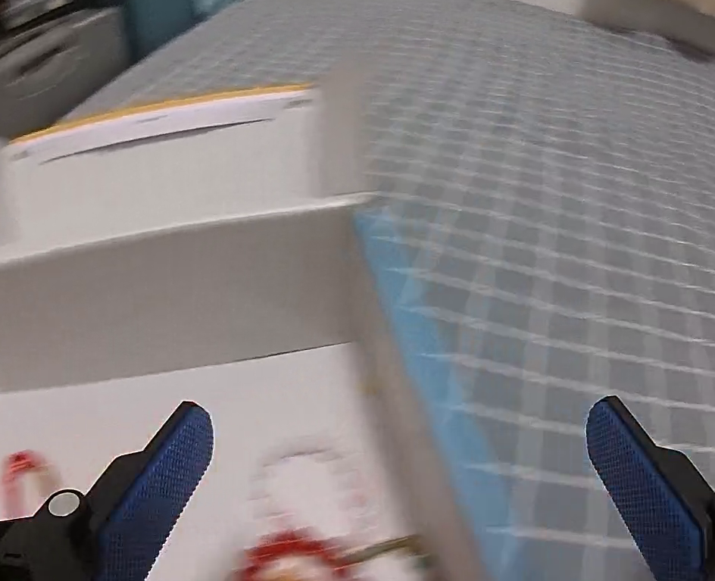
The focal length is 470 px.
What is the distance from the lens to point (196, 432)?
0.106 meters

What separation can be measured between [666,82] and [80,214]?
1028 millimetres

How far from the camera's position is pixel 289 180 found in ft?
1.481

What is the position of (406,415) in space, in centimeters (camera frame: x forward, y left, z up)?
(22.0, -2.3, -6.1)

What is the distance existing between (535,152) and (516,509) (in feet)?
1.480

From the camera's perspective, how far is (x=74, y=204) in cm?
40.9

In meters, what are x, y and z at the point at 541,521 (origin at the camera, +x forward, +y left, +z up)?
(0.236, -0.106, -0.138)

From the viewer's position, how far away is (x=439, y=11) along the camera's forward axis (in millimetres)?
875

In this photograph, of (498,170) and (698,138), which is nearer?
(498,170)

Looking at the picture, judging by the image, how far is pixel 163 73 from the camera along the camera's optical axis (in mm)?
722

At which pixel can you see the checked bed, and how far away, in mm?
(590, 207), 460 mm

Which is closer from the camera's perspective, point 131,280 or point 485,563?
point 485,563

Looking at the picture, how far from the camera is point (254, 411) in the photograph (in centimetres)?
28.8

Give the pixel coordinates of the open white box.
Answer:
(136, 267)

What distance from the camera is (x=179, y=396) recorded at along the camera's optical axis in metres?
0.293

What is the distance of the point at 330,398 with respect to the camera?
0.296 meters

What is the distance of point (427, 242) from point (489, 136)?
0.249 m

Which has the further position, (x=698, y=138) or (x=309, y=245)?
(x=698, y=138)

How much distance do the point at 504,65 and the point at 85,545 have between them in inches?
34.94
